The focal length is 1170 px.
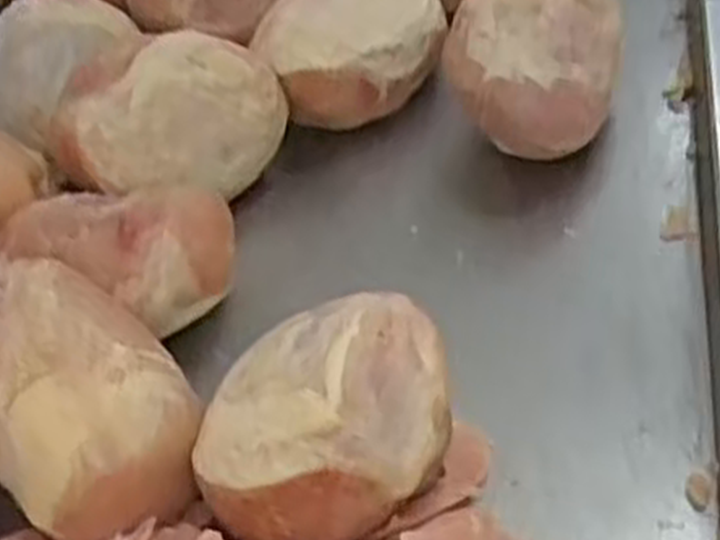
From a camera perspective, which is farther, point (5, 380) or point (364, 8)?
point (364, 8)

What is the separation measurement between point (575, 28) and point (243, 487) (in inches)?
15.86

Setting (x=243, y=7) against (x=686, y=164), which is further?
(x=243, y=7)

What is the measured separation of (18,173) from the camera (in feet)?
2.59

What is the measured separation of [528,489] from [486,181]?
0.864ft

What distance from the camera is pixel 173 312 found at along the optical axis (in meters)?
0.71

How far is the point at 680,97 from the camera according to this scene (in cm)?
85.7

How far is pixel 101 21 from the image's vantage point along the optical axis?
89.5cm

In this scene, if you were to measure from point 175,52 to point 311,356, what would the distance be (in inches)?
12.14

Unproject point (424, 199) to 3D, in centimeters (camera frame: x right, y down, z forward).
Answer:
(4.5, -4.8, 81.1)

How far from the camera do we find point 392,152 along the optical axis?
85.7 cm

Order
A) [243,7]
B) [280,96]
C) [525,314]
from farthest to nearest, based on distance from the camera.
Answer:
1. [243,7]
2. [280,96]
3. [525,314]

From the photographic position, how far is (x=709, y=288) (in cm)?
70.3

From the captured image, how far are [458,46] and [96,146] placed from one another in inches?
10.10

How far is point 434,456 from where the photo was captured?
23.61 inches

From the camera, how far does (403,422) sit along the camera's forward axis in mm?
586

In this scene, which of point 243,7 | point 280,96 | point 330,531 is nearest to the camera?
point 330,531

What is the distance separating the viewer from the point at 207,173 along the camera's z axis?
2.697ft

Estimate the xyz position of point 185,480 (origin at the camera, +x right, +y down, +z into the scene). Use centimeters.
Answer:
(-9.1, 11.1, 61.6)

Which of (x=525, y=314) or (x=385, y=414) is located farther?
(x=525, y=314)

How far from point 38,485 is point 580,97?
425 mm

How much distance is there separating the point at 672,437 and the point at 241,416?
244 mm

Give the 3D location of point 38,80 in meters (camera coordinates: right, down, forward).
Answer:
(-0.231, -0.136, 0.880)
